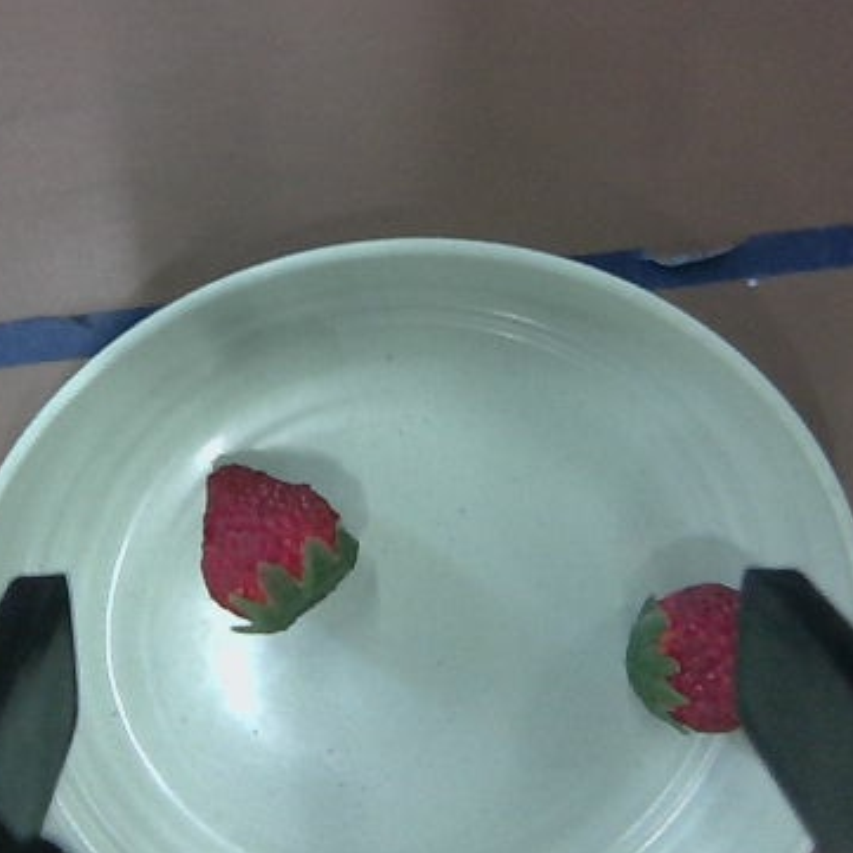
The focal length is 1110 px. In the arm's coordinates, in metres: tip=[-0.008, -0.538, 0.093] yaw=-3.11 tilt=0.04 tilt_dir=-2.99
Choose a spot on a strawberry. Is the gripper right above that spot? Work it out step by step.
Strawberry: pixel (275, 551)
Spot straight below the gripper: (370, 430)
Offset right in the picture ≈ -0.021 m
Offset up in the picture ≈ -0.017 m
Picture right, in the arm's axes = (cos(yaw), sin(yaw)) = (cos(-3.11), sin(-3.11)) = (-1.000, -0.032)
Picture up, in the arm's axes = (-sin(yaw), cos(yaw)) = (0.032, -1.000)
Move = offset right × picture right + offset up × picture up = -0.021 × (-1.000, -0.032) + (-0.017) × (0.032, -1.000) = (0.020, 0.018) m
Target = tip + move = (-0.008, -0.538) + (0.020, 0.018) = (0.012, -0.520) m
Distance to move = √(0.020² + 0.018²) = 0.027 m
Lined up (within 0.02 m)? 0.027 ≥ 0.02, so no
